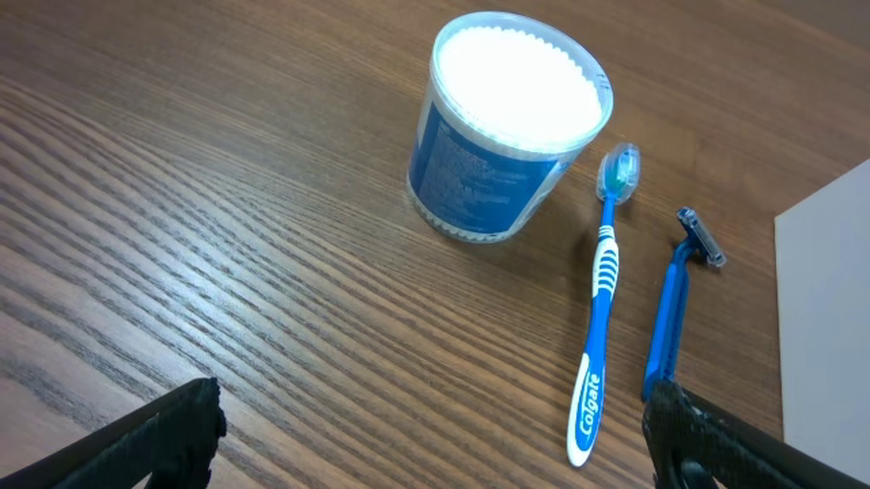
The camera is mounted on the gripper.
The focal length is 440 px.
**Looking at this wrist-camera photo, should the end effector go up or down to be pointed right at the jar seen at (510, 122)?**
up

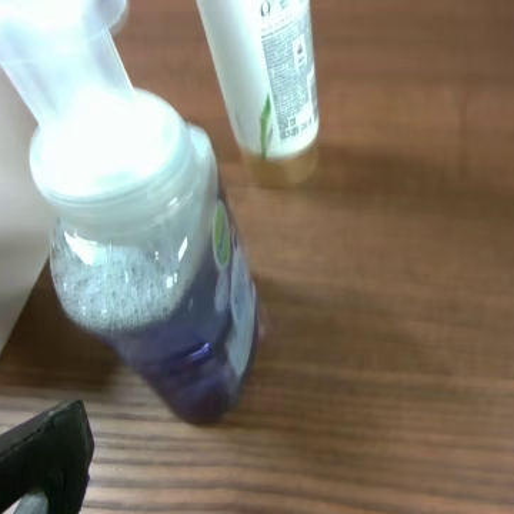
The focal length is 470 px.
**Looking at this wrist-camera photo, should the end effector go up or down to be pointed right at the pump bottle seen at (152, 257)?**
up

